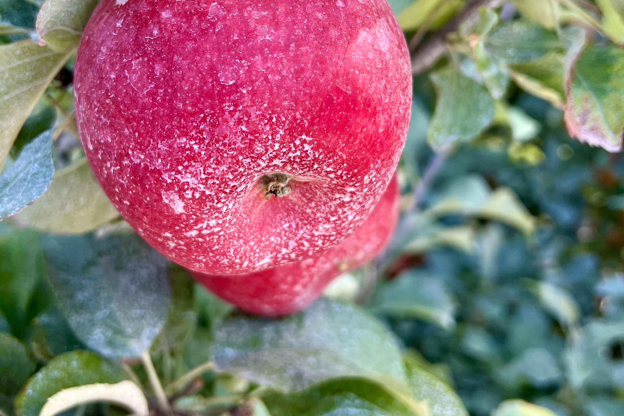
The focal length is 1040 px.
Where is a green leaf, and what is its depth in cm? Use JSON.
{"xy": [309, 346], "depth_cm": 28.4}
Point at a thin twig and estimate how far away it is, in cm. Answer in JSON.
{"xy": [156, 383], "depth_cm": 29.4}
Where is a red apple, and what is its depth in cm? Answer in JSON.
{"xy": [242, 96], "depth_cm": 21.2}
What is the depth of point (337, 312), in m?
0.301
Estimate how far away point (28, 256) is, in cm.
33.7
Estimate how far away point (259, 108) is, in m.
0.212
